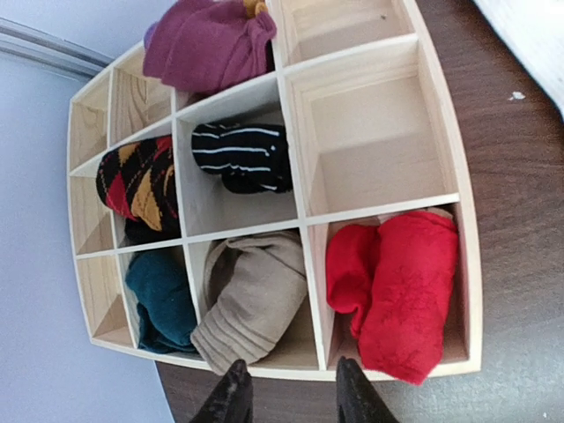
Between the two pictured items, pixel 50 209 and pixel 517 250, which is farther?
pixel 50 209

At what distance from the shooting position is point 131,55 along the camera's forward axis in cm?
22.0

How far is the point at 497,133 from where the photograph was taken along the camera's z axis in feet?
0.508

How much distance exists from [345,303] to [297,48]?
179 mm

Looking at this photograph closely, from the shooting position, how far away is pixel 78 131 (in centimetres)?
27.4

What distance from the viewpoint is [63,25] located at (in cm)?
21.1

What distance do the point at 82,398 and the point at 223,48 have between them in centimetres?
34.5

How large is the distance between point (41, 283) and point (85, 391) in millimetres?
120

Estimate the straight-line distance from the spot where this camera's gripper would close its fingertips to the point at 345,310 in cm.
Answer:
7.1

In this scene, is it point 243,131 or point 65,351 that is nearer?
point 243,131

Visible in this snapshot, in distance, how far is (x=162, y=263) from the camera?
0.717ft

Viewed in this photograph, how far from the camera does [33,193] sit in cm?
22.8

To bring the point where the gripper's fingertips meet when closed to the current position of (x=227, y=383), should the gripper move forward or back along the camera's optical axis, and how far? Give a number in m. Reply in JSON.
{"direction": "back", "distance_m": 0.019}

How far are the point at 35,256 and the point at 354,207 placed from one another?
0.992 feet

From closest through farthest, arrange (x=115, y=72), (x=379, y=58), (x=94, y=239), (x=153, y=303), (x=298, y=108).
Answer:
(x=379, y=58) → (x=298, y=108) → (x=153, y=303) → (x=115, y=72) → (x=94, y=239)

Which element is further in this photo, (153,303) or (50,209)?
(50,209)

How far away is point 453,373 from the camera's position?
0.127 m

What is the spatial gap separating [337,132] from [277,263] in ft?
0.319

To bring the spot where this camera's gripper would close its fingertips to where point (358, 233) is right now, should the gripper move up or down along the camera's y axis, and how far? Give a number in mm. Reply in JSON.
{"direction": "up", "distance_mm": 45}

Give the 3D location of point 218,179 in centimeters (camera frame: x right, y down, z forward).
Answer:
(-5.6, -3.2, 22.9)

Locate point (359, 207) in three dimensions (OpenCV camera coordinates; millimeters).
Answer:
(46, -8, 192)

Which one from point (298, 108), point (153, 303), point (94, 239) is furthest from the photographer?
point (94, 239)

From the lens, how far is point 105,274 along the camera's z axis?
28.2 cm

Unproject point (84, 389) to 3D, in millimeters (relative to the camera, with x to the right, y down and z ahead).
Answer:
(-213, 174, 220)

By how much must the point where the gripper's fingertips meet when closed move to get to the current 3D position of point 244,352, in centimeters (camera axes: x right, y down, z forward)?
(-2.8, 2.5, 6.8)

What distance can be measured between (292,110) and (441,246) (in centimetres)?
11.0

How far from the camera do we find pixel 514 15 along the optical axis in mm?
125
